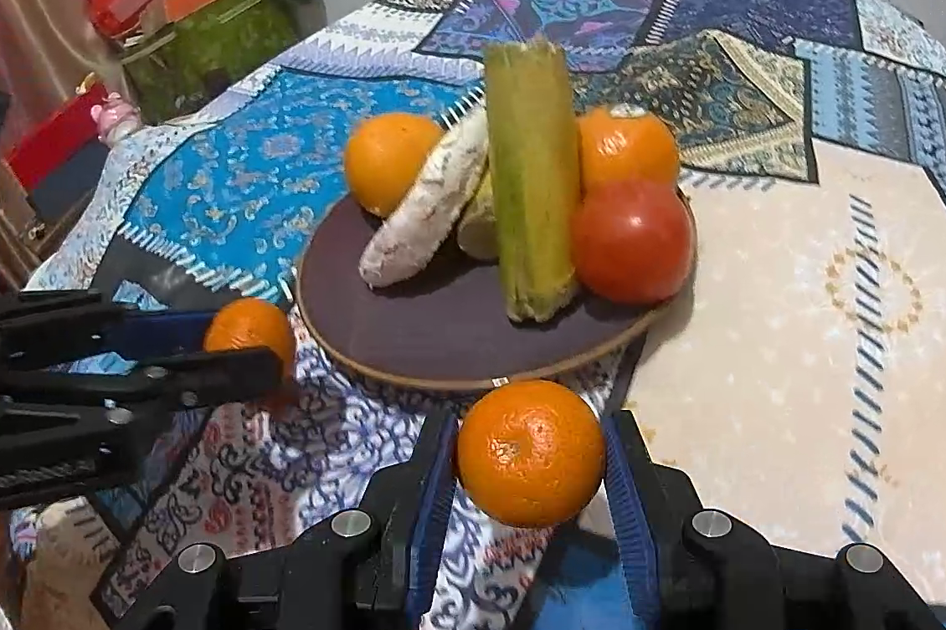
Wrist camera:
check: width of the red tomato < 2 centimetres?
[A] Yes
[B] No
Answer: B
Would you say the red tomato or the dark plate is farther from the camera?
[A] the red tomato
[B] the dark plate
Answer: B
